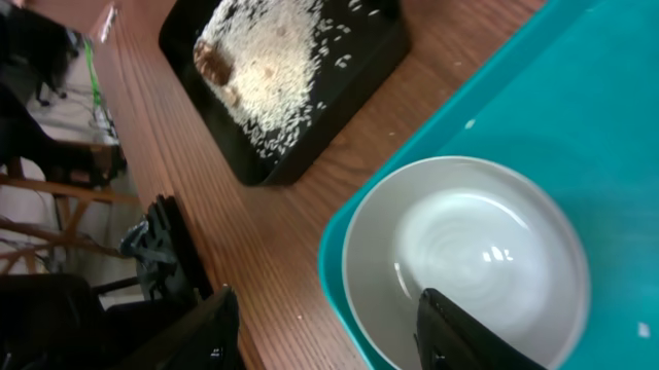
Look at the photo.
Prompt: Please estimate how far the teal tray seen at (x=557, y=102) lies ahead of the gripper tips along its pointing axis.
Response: approximately 13cm

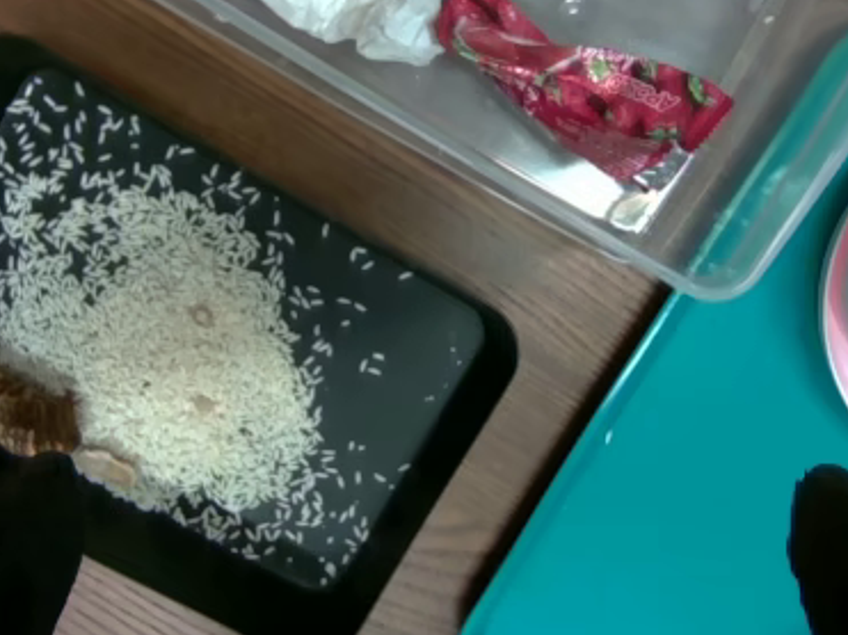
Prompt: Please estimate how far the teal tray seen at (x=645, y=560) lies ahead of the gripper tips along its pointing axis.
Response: approximately 20cm

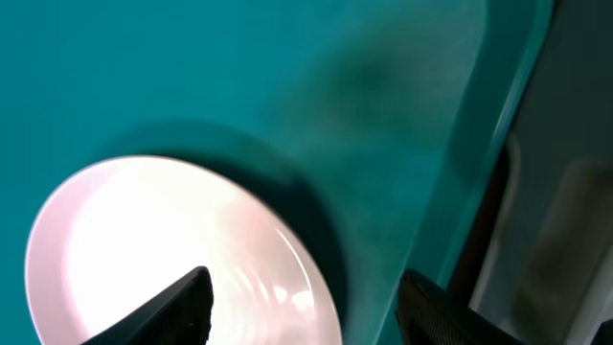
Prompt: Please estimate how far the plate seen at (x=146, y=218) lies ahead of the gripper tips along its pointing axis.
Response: approximately 7cm

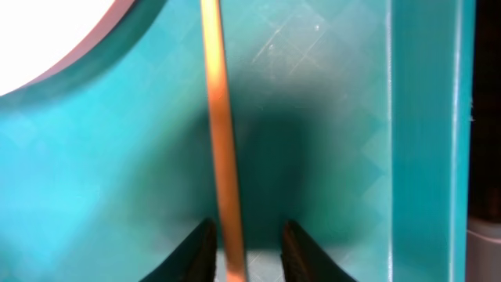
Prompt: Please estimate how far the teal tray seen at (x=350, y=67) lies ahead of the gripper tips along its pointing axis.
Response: approximately 2cm

